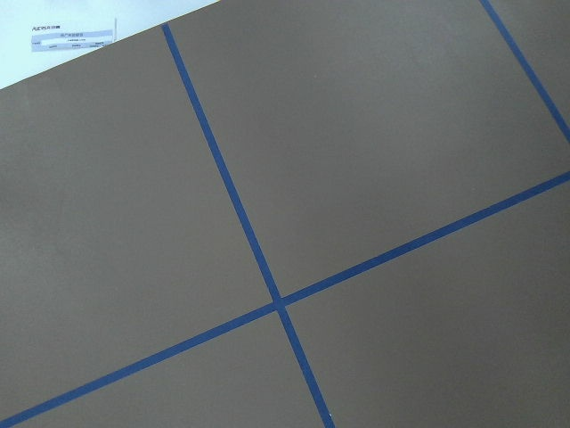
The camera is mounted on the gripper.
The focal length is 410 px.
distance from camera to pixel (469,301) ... 0.464 meters
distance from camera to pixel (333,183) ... 0.500 meters
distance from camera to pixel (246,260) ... 0.484 meters
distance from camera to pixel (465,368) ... 0.449 meters
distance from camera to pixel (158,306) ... 0.478 meters
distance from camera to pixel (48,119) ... 0.534 meters
